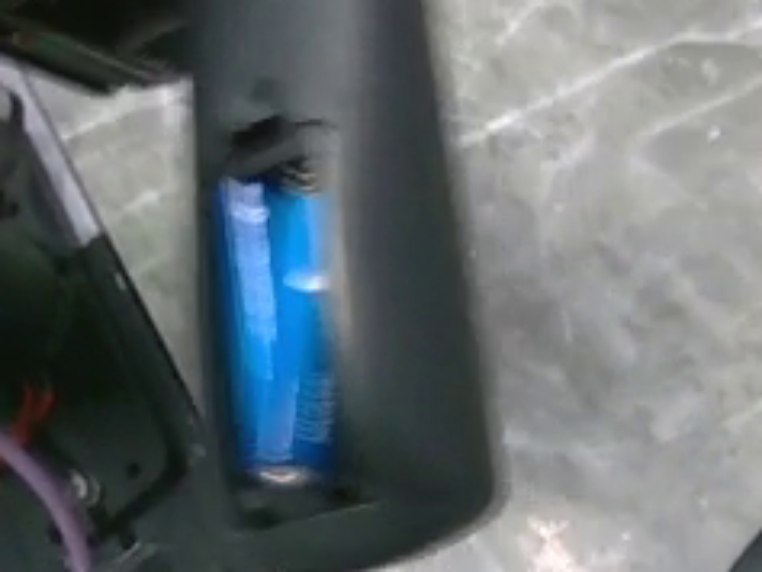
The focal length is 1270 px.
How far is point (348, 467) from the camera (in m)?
0.171
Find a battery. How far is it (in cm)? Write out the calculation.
Position in the image: (268, 220)
Edges: (270, 178), (285, 483)
Span in pixels = √((285 - 270)² + (483 - 178)²) = 305 px
Actual span ≈ 4.5 cm
Distance from the camera = focal length · actual span / span in pixels = 1270 · 4.5 / 305 = 18.7 cm
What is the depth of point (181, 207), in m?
0.495
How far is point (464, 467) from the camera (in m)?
0.173
